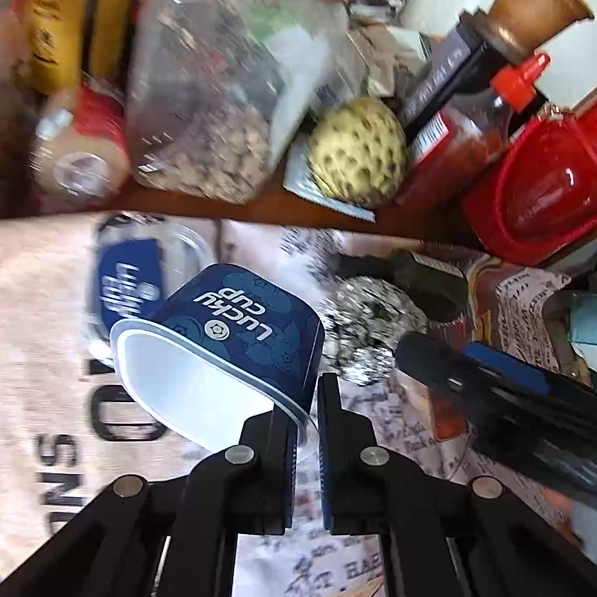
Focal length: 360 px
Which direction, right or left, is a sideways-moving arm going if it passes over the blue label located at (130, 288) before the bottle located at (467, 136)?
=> Right.
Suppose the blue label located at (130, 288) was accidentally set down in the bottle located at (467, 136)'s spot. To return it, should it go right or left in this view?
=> Left.
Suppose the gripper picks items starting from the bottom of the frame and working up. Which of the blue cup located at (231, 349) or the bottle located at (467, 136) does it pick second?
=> The bottle.
